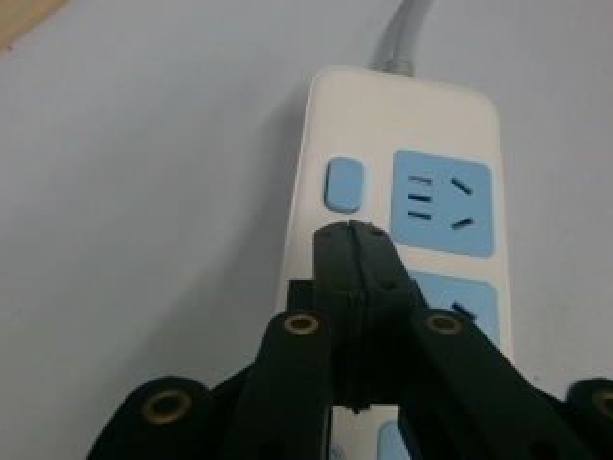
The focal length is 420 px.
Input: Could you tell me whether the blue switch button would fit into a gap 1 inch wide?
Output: yes
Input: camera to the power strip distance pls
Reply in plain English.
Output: The power strip sits about 5.4 inches away.
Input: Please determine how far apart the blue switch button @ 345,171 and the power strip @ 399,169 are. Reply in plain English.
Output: I'd say 0.7 inches.
